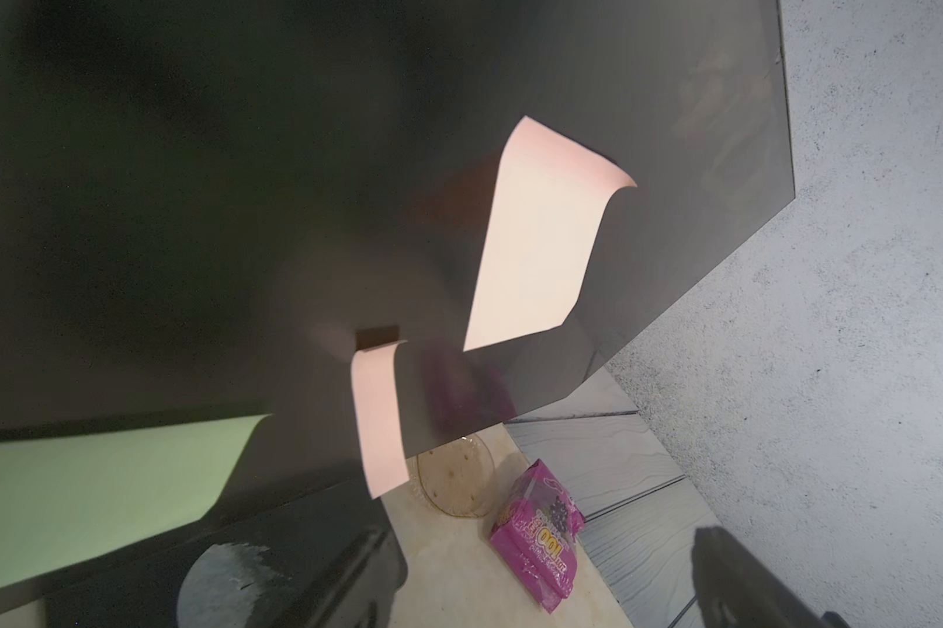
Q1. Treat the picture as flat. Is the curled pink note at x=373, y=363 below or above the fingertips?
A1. Above.

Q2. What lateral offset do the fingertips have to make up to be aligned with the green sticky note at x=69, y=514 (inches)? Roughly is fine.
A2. 6 inches to the left.

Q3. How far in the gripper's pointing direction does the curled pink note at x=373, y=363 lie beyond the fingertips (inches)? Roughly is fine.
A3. 3 inches.

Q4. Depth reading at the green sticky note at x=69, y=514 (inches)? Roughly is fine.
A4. 5 inches.

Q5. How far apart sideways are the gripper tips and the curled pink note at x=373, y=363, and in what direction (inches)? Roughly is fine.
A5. 3 inches to the left.

